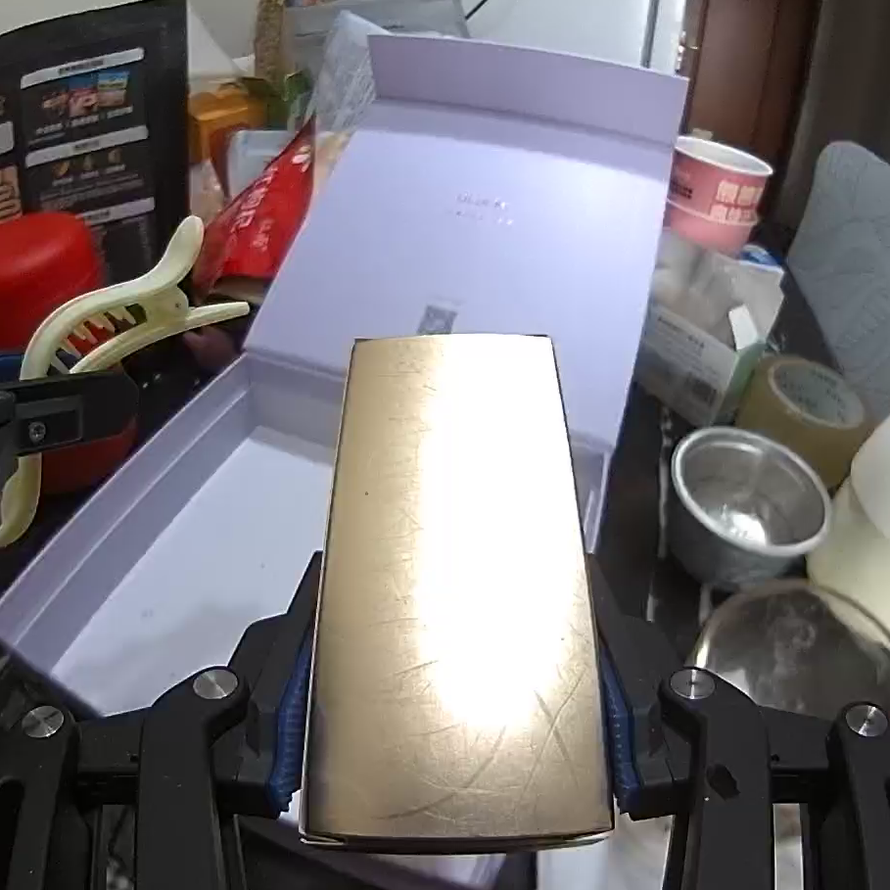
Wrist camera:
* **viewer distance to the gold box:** 87 mm
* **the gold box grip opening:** 46 mm
